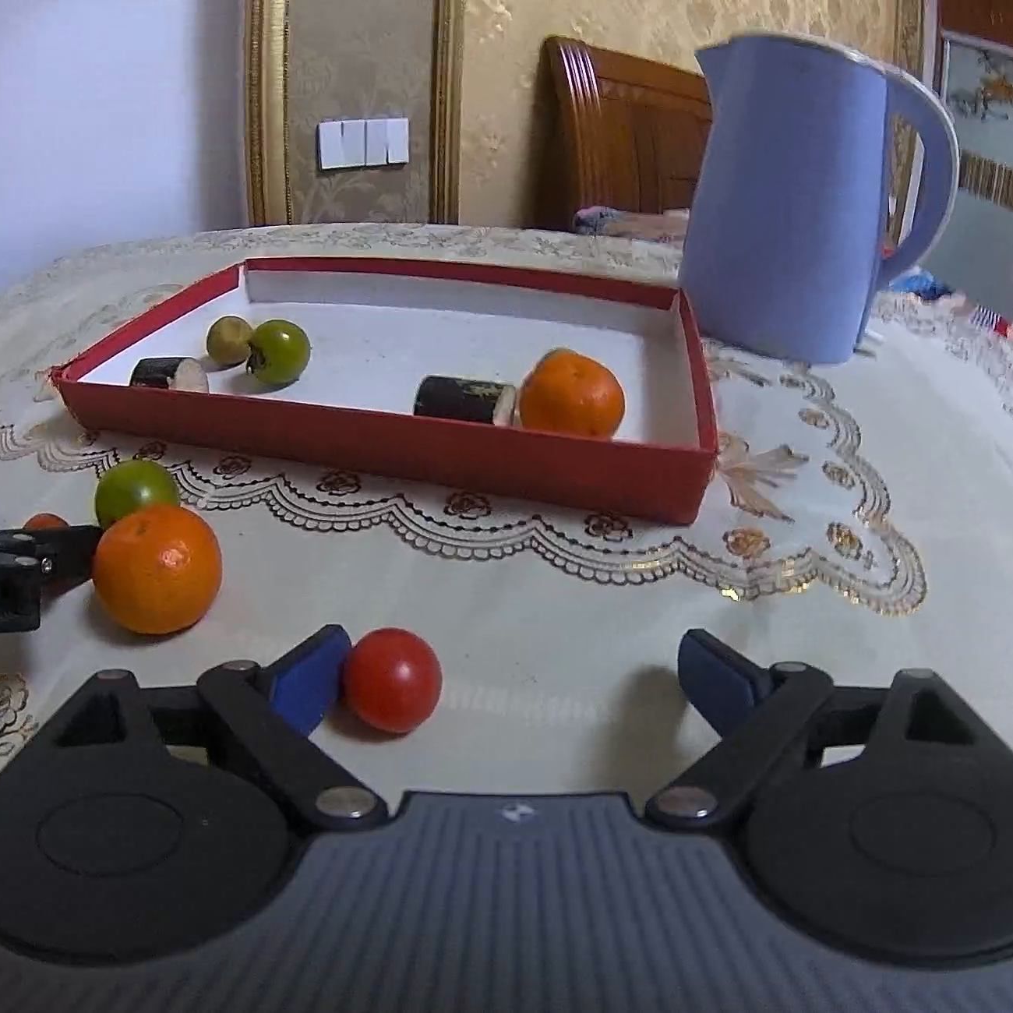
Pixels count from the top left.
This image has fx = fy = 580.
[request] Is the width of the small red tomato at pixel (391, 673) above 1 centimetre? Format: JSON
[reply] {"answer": true}
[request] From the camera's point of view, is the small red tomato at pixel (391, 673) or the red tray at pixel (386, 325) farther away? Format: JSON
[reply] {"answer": "red tray"}
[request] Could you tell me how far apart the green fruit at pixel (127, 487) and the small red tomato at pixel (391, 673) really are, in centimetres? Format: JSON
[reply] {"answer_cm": 12.4}
